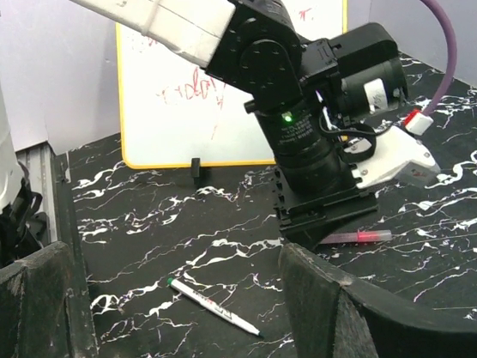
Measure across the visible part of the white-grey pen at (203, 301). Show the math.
Actual span ≈ 13.0 cm
Edges: (167, 279), (262, 336)
Span in pixels = √((262 - 167)² + (336 - 279)²) = 111 px
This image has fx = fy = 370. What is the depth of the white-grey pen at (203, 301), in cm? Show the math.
Distance from the camera = focal length · actual span / span in pixels = 370 · 13.0 / 111 = 43.3 cm
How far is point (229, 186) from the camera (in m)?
0.571
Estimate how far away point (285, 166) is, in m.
0.360
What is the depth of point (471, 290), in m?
0.391
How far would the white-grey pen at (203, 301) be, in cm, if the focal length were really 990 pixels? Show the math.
Distance from the camera = focal length · actual span / span in pixels = 990 · 13.0 / 111 = 115.9 cm
